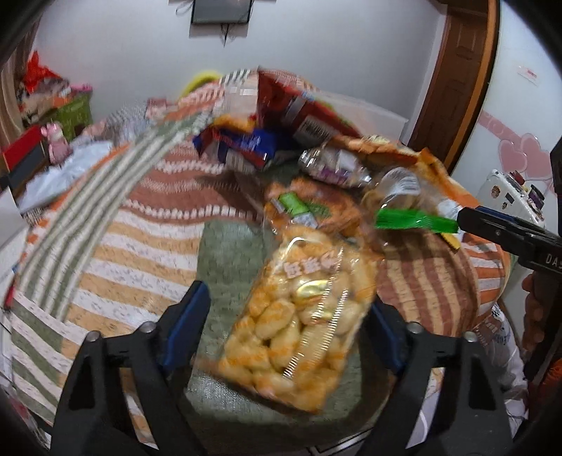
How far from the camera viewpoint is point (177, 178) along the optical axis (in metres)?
0.189

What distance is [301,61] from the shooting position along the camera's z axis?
1.300 m

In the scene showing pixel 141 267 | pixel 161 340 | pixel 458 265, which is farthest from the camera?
pixel 458 265

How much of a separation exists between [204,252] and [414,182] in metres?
0.149

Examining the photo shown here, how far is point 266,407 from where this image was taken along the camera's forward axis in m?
0.072

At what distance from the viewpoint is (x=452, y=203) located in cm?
16.6

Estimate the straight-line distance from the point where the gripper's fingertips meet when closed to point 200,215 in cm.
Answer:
7.8

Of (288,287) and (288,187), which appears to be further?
(288,187)

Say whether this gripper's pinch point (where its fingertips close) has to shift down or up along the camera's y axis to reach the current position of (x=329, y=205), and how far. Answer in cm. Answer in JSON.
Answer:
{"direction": "up", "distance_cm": 4.8}

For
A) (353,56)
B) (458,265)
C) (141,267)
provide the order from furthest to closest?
(353,56), (458,265), (141,267)

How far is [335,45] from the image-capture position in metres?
1.216

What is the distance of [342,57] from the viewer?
131.1 centimetres

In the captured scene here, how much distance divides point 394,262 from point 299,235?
0.085 m

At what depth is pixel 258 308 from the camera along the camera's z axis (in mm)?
78

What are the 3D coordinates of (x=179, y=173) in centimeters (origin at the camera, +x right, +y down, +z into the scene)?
(-10.3, -5.3, 19.6)

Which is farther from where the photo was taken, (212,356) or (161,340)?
(212,356)

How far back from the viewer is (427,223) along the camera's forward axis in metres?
0.123

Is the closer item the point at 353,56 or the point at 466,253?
the point at 466,253

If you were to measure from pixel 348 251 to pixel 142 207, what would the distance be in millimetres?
160

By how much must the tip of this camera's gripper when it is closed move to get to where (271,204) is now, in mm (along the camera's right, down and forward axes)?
(-6, -49, 8)

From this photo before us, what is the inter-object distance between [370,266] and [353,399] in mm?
70

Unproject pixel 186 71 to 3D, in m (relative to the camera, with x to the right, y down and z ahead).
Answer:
(-0.680, -1.110, 1.139)

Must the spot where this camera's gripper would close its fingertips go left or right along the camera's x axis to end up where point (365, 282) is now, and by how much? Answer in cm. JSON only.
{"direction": "right", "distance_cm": 3.6}

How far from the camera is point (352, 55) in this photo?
1304mm

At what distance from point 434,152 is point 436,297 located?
2217 millimetres

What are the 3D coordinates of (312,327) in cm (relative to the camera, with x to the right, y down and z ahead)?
(1.1, 3.7, 7.2)

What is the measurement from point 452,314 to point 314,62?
1815 mm
